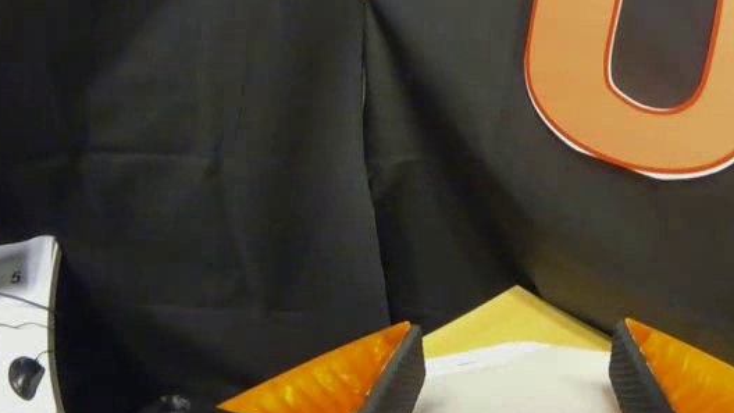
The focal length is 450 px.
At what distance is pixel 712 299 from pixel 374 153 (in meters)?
0.521

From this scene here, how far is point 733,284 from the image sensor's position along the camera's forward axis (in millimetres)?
296

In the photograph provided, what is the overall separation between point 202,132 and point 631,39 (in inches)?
23.25

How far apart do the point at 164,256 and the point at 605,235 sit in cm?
70.6

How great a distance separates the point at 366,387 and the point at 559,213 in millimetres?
391

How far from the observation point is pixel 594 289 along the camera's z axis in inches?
17.75

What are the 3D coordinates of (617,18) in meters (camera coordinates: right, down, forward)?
(0.217, -0.195, 0.319)

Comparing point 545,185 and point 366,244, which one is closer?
point 545,185

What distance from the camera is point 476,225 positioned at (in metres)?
0.605

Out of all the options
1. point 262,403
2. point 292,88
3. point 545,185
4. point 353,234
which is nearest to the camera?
point 262,403

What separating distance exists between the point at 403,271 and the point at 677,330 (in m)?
0.480

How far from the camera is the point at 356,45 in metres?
0.619

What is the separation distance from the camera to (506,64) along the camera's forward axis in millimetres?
445

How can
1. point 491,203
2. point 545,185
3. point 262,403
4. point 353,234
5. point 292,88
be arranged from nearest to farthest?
point 262,403
point 545,185
point 491,203
point 292,88
point 353,234

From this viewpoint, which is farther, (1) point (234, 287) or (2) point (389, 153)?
(1) point (234, 287)

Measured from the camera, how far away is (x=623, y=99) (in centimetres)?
34.0

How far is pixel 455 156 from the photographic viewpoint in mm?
567

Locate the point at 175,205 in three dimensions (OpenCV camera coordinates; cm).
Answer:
(-32.6, 0.8, 69.9)

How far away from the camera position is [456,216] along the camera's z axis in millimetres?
641

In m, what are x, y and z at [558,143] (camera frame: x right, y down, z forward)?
(0.194, -0.072, 0.418)

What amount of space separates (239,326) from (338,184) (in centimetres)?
40.1

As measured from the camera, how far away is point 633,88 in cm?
32.9

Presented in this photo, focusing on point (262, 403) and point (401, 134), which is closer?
point (262, 403)
